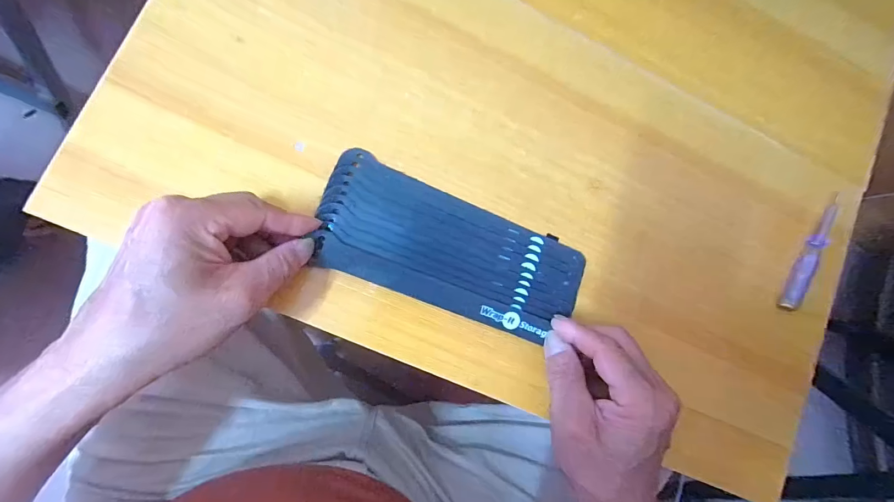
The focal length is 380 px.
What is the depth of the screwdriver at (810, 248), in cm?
32.5
